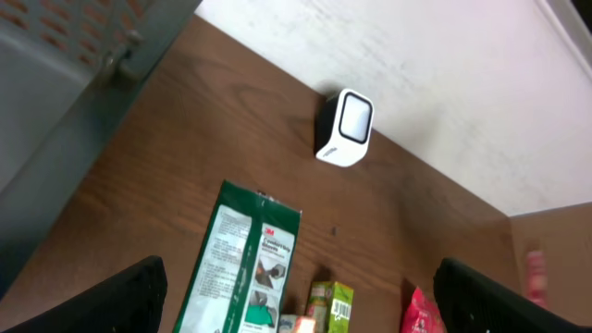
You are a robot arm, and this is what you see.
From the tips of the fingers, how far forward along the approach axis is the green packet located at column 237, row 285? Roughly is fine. 211 millimeters
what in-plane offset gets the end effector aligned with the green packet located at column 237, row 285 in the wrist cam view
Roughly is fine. Left: 79 millimeters; down: 237 millimeters
